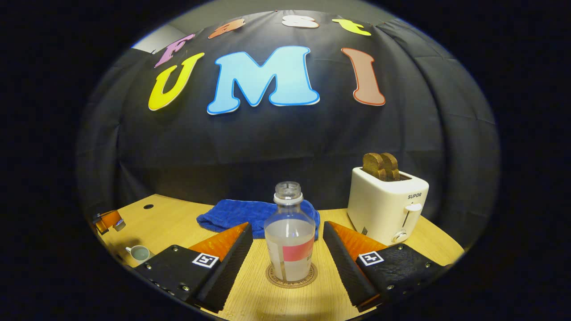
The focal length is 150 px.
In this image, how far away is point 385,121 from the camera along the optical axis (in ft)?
1.255

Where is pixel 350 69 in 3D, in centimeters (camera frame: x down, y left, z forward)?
(-38.5, -22.5, 35.7)

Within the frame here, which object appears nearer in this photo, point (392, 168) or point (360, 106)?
point (392, 168)

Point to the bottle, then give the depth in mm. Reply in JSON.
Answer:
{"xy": [290, 243], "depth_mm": 119}

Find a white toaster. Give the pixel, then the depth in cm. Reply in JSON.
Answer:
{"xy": [386, 205], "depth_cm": 18.6}

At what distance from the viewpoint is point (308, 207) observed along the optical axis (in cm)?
39.4

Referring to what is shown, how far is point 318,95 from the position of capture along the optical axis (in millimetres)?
374

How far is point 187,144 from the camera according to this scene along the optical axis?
1.329ft

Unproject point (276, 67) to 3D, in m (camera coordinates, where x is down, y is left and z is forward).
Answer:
(-0.356, 0.035, 0.359)

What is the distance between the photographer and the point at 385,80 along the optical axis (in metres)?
0.355

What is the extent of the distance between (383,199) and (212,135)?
479 millimetres

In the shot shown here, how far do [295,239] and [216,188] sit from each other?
40.6 cm

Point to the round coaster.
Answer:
[291,285]

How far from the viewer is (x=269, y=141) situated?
1.309 feet

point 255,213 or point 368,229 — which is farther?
point 255,213

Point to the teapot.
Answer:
(139, 253)

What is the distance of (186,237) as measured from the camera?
24.8 cm

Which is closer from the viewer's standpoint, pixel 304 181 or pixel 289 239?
pixel 289 239

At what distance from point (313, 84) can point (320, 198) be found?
40.9 centimetres

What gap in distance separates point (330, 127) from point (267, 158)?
0.698ft

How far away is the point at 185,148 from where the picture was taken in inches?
16.07
